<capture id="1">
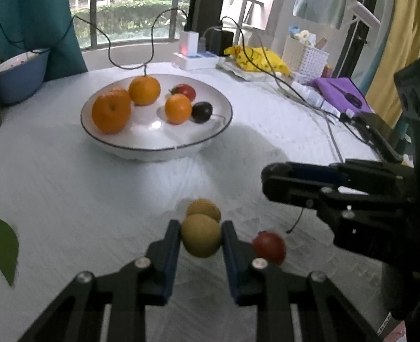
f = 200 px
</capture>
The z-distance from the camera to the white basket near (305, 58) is 39.6 centimeters.
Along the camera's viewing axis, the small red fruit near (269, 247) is 11.9 centimeters out.
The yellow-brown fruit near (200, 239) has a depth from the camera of 10.7 centimeters.
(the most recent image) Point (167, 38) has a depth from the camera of 156.7 centimeters.
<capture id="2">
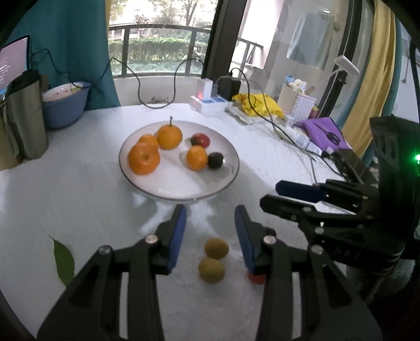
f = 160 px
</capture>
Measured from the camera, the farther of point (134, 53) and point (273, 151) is point (134, 53).
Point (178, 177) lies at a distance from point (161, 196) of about 6.1 centimeters.
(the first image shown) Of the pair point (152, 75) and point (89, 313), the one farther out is point (152, 75).
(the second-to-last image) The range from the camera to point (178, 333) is 9.1 centimeters.
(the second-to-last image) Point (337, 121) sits 33.2 centimeters from the camera.
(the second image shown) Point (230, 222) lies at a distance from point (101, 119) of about 35.7 centimeters.
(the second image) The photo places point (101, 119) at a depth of 30.9 centimeters.
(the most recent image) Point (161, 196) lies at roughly 16.9 centimeters from the camera.
